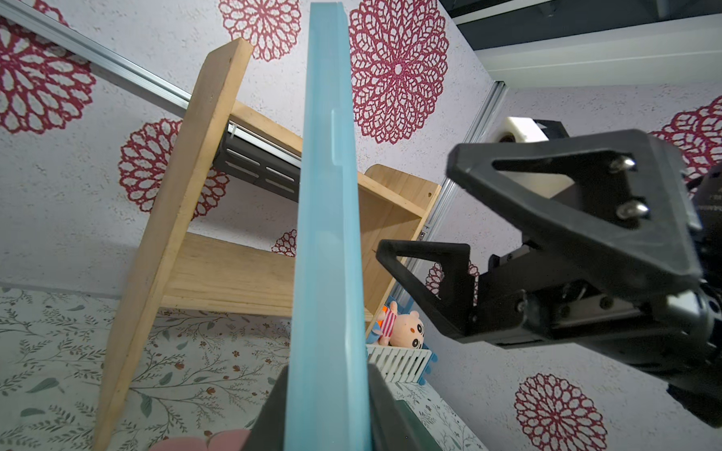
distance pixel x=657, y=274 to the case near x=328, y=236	11.0cm
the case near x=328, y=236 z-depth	7.2cm
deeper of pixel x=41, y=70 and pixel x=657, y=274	pixel x=41, y=70
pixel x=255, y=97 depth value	58.2cm
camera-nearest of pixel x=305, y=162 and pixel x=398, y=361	pixel x=305, y=162
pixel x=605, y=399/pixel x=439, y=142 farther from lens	pixel x=439, y=142
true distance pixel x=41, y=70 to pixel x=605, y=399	124.6cm
